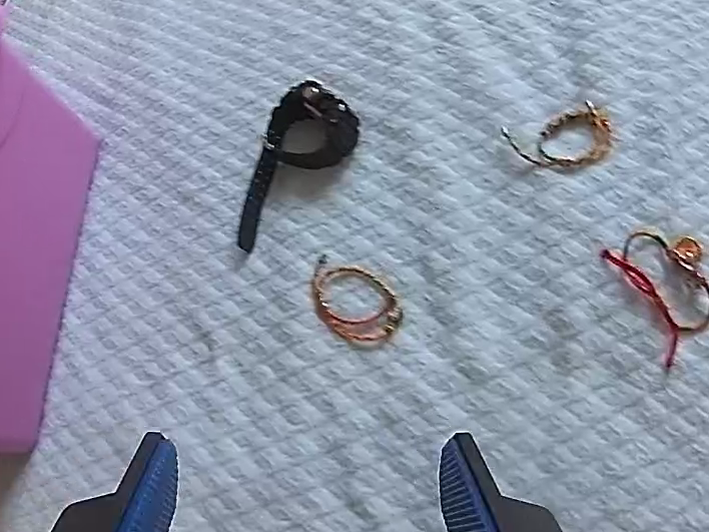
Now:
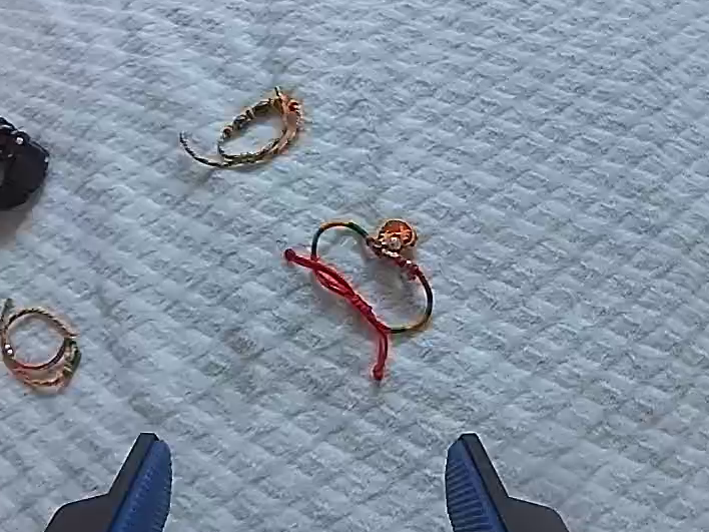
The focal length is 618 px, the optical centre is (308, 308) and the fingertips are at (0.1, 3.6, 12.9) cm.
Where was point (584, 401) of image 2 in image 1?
out of view
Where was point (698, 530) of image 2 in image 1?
out of view
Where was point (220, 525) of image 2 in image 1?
[528, 476]
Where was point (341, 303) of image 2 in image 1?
[644, 300]
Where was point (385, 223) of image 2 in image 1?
[680, 239]
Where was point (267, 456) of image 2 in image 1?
[576, 421]
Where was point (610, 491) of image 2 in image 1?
out of view
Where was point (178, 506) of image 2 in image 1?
[492, 459]
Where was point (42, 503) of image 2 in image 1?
[351, 448]
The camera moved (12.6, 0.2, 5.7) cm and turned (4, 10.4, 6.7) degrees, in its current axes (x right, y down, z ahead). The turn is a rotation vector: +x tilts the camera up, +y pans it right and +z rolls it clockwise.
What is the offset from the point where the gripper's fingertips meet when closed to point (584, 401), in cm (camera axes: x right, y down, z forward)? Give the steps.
Match in image 1: out of view, so can't triangulate
Depth: about 28.3 cm
Right of the camera: about 13.7 cm
Down from the camera: about 4.6 cm
Offset = (right, down, depth) - fingertips = (13.7, 4.6, 28.3) - (0.1, 3.6, 12.9) = (13.6, 1.0, 15.4) cm
Would closing now pinch that exact spot? no
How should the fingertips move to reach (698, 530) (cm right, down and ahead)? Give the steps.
Match in image 1: out of view, so can't triangulate
Depth: about 25.0 cm
Right of the camera: about 19.6 cm
Down from the camera: about 11.1 cm
Offset = (right, down, depth) - fingertips = (19.6, 11.1, 25.0) - (0.1, 3.6, 12.9) = (19.5, 7.5, 12.1) cm
Would closing now pinch that exact spot? no
